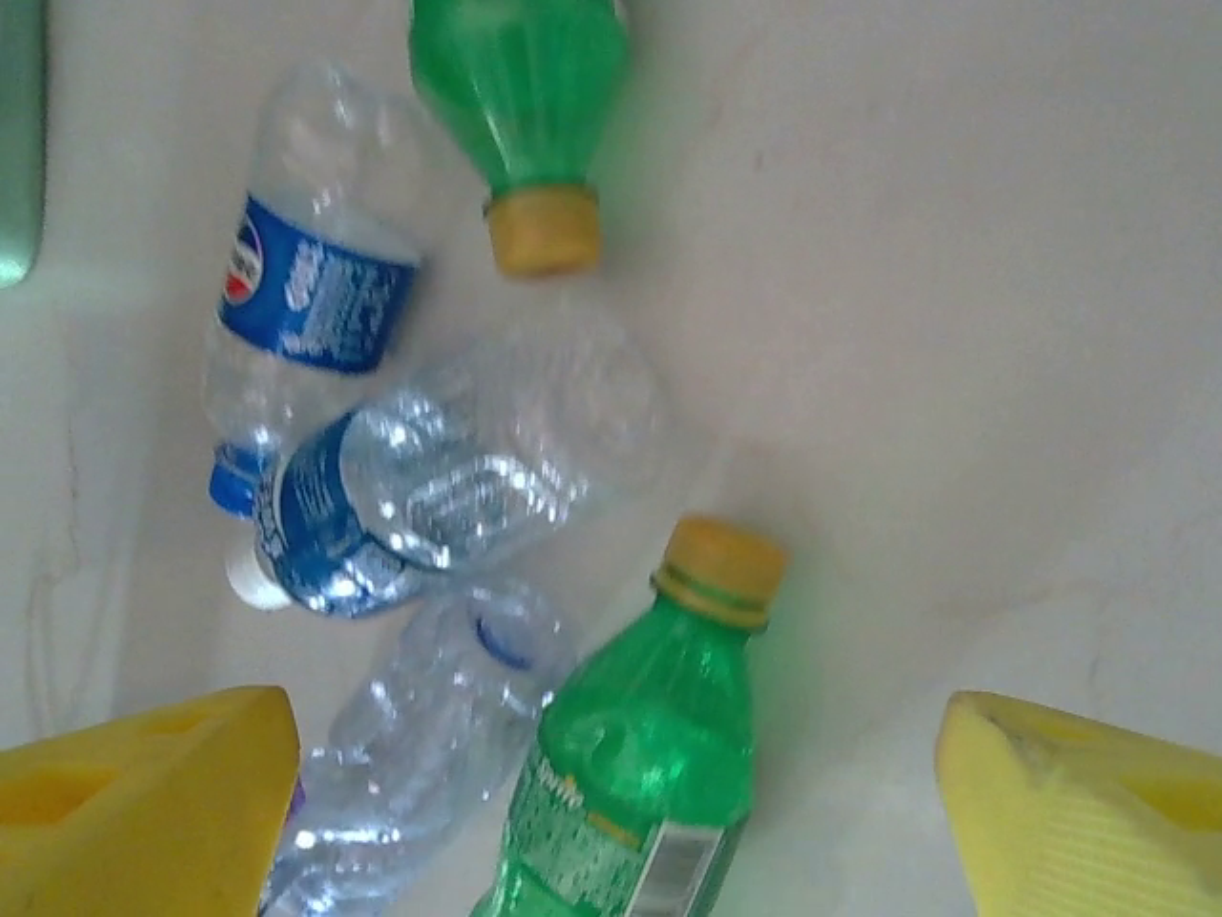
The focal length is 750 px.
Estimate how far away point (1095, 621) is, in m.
0.17
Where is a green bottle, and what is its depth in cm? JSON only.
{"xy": [631, 810], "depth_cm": 17.1}
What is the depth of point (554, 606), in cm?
24.2
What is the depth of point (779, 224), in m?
0.21
